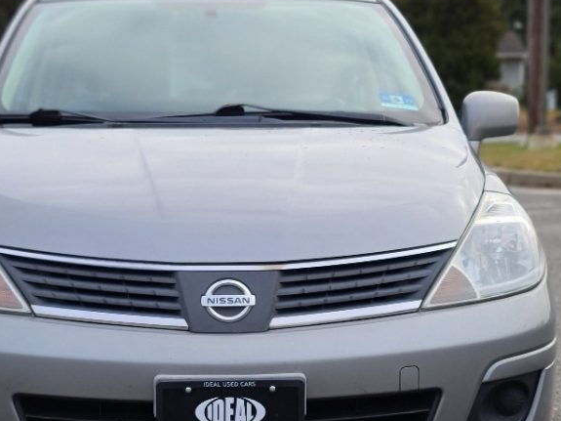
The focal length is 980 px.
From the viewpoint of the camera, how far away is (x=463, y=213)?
2.47 metres

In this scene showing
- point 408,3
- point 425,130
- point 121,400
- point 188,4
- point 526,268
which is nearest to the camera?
point 121,400

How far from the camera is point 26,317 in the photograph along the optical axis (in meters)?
2.16

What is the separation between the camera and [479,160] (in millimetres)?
2931

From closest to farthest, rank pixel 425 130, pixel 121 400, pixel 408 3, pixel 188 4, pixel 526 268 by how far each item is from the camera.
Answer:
pixel 121 400 → pixel 526 268 → pixel 425 130 → pixel 188 4 → pixel 408 3

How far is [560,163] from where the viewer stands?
13635mm

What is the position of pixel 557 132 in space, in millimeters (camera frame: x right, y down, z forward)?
(10395, -2909, 37611)

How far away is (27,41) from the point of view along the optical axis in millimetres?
3476

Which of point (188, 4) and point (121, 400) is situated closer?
point (121, 400)

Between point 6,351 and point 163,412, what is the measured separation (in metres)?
0.37

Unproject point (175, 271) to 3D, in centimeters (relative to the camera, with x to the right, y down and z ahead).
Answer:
(-24, 14, 219)

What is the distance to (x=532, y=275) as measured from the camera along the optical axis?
244 cm

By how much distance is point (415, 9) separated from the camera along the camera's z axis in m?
35.0

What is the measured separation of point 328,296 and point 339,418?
273 millimetres

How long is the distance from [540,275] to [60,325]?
1177 millimetres

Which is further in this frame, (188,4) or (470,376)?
(188,4)

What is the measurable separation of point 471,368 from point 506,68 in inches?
2492

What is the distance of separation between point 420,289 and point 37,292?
875mm

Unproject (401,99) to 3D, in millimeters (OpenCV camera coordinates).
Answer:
(395, -363, 3257)

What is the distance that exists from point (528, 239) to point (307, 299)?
666mm

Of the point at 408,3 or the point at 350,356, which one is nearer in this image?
the point at 350,356

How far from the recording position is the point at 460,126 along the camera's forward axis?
316cm

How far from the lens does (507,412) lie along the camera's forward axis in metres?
2.32
